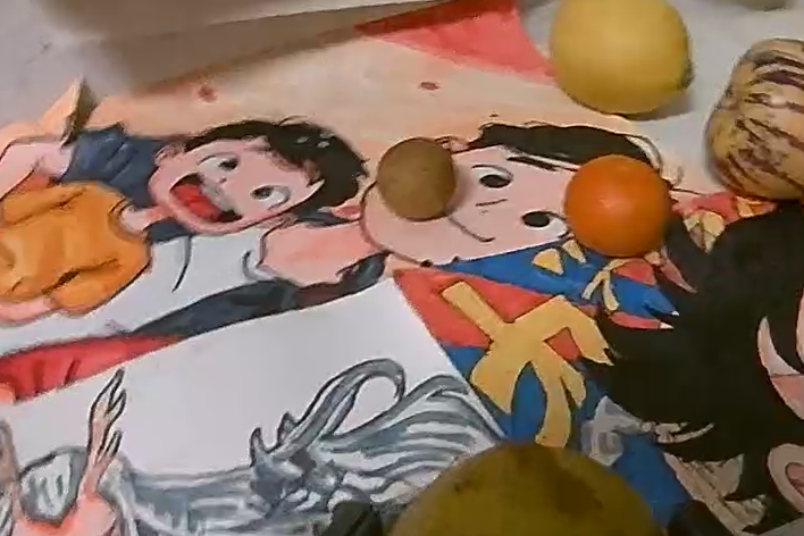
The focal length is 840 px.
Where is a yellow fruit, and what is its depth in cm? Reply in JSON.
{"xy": [617, 48], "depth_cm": 32.1}
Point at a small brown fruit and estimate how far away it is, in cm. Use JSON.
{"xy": [417, 177], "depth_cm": 26.7}
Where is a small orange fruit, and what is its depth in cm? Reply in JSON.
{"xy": [617, 204], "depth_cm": 25.6}
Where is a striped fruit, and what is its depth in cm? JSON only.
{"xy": [777, 115], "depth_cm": 27.2}
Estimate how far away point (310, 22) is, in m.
0.335
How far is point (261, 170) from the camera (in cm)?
29.3
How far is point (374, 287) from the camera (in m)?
0.242
